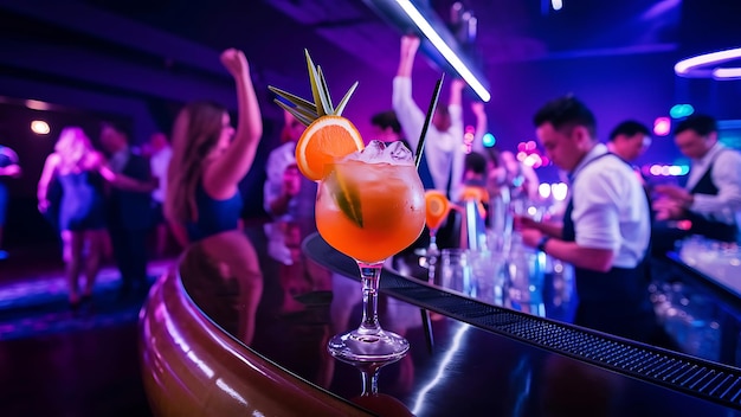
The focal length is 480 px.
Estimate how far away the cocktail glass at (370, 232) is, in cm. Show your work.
Edges: (372, 140), (372, 362)
True span ~ 34.1 cm
Apparent span = 362 - 140 = 222 px
Depth = focal length * true span / apparent span = 480 * 34.1 / 222 = 73.7 cm
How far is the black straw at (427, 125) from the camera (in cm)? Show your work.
Edges: (442, 73), (415, 166)
True span ~ 15.5 cm
Apparent span = sqrt((442 - 415)**2 + (166 - 73)**2) = 97 px
Depth = focal length * true span / apparent span = 480 * 15.5 / 97 = 76.7 cm
